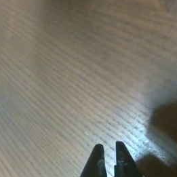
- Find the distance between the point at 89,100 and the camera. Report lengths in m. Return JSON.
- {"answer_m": 0.137}
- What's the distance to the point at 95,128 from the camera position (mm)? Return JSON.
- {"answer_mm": 135}
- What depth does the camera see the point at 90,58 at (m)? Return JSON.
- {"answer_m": 0.135}
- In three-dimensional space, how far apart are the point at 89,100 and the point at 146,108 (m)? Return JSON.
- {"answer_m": 0.038}
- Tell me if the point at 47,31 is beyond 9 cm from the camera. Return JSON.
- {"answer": true}
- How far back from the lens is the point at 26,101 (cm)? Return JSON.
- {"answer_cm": 18.0}
